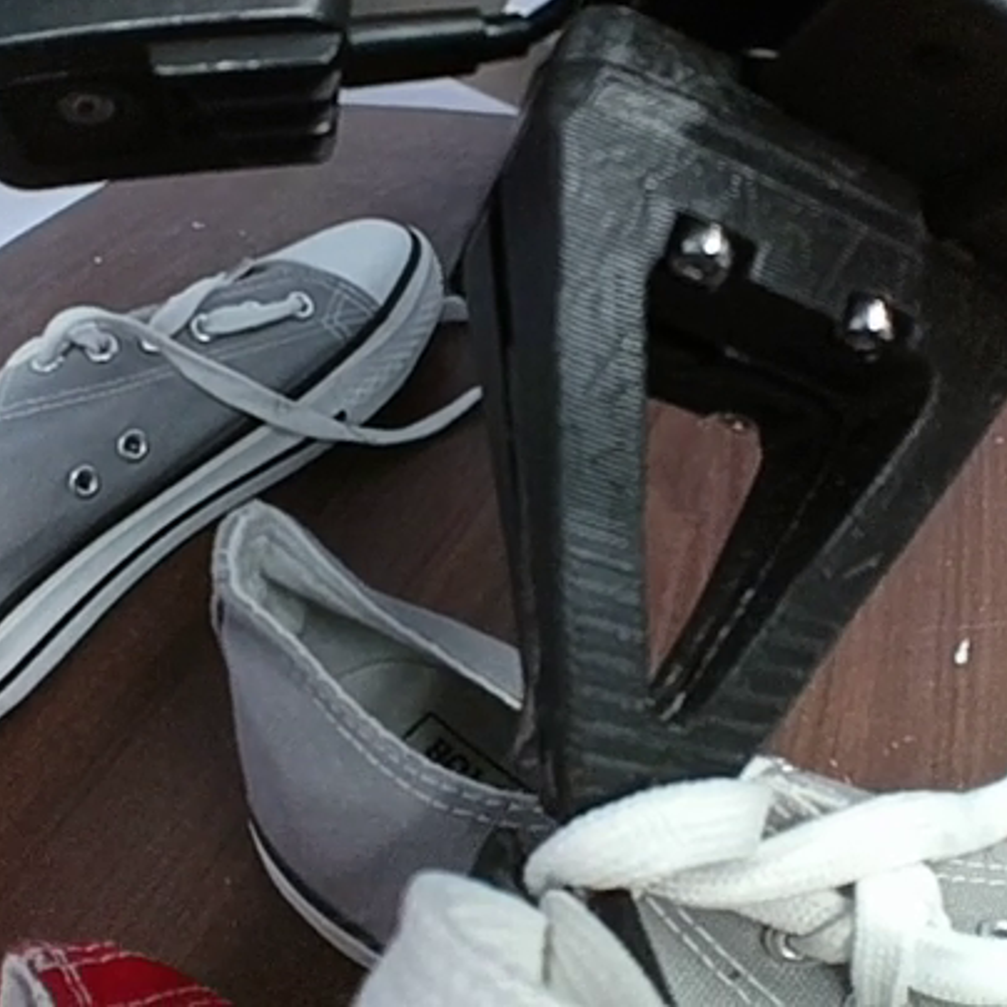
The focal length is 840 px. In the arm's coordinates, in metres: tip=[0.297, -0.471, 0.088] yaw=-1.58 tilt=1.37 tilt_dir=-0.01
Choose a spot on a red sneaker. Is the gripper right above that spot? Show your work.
Red sneaker: at (43, 975)
Spot straight below the gripper: (547, 868)
Gap right in the picture: about -0.061 m
Gap up in the picture: about -0.023 m
Picture right, in the arm's axes = (cos(yaw), sin(yaw)) = (cos(-1.58), sin(-1.58)) = (-0.009, -1.000)
Picture up, in the arm's axes = (-sin(yaw), cos(yaw)) = (1.000, -0.009)
Move = gap right * picture right + gap up * picture up = -0.061 * (-0.009, -1.000) + (-0.023) * (1.000, -0.009) = (-0.022, 0.061) m
New position = tip + move = (0.297, -0.471) + (-0.022, 0.061) = (0.275, -0.410) m
Length of the move = sqrt((-0.022)^2 + 0.061^2) = 0.065 m
Lined up (within 0.02 m)? 0.065 >= 0.02, so no
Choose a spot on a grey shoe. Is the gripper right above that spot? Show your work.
Grey shoe: at (125, 427)
Spot straight below the gripper: (547, 868)
Gap right in the picture: about -0.113 m
Gap up in the picture: about 0.123 m
Picture right, in the arm's axes = (cos(yaw), sin(yaw)) = (cos(-1.58), sin(-1.58)) = (-0.009, -1.000)
Picture up, in the arm's axes = (-sin(yaw), cos(yaw)) = (1.000, -0.009)
Move = gap right * picture right + gap up * picture up = -0.113 * (-0.009, -1.000) + 0.123 * (1.000, -0.009) = (0.124, 0.112) m
New position = tip + move = (0.297, -0.471) + (0.124, 0.112) = (0.421, -0.359) m
Length of the move = sqrt(0.124^2 + 0.112^2) = 0.167 m
Lined up (within 0.02 m)? 0.167 >= 0.02, so no
